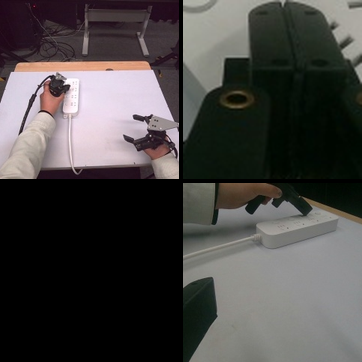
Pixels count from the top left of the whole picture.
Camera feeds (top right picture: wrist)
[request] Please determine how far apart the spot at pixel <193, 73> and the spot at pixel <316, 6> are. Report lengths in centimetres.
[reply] 4.2
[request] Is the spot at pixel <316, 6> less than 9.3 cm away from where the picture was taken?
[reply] No.
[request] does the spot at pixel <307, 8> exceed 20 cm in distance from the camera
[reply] No.
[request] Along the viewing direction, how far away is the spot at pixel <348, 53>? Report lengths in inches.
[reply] 4.6
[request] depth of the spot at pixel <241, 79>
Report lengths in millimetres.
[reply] 88
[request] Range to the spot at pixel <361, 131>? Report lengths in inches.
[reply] 2.7
